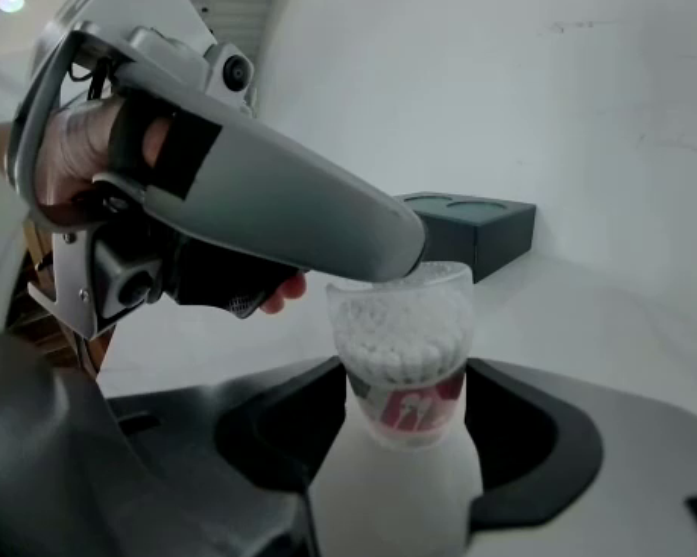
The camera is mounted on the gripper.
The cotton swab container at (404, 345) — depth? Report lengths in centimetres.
7
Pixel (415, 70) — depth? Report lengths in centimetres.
33
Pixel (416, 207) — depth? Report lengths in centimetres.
29
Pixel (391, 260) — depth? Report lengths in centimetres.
6
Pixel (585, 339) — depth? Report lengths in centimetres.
12
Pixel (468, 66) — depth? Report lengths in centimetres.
23
